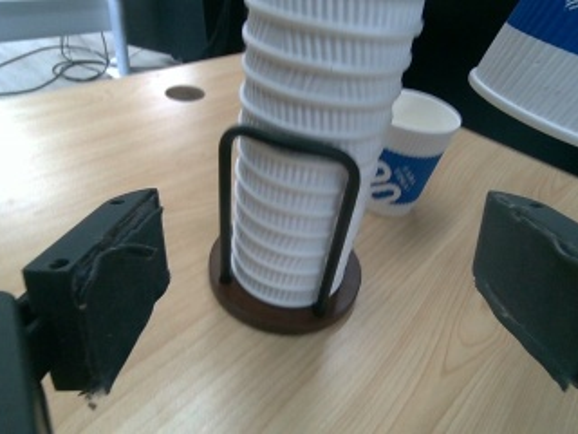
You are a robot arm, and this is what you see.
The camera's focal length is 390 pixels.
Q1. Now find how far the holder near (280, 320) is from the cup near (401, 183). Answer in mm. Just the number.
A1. 160

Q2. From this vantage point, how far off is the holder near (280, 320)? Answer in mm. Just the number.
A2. 239

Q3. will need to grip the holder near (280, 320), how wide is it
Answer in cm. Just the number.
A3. 7.1

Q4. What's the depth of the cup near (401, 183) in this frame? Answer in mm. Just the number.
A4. 327

